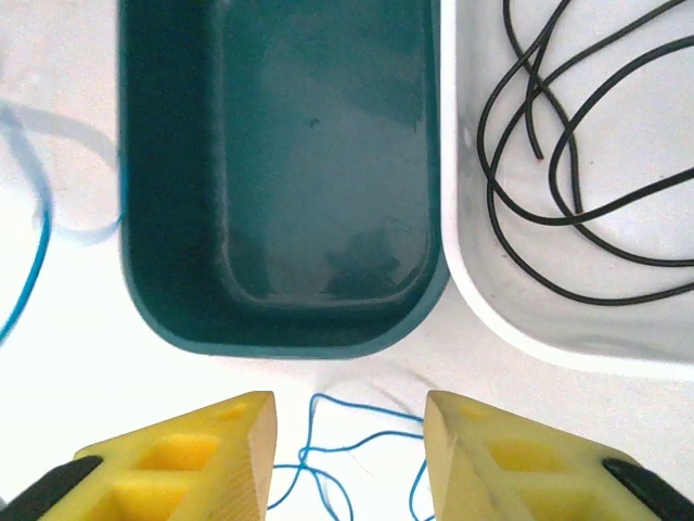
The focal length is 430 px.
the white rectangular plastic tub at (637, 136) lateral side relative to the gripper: right
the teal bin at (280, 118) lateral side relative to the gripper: left
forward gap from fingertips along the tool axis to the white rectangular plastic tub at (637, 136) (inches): 5.0
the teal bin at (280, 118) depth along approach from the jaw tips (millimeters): 196
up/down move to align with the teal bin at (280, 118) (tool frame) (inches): up by 1.3
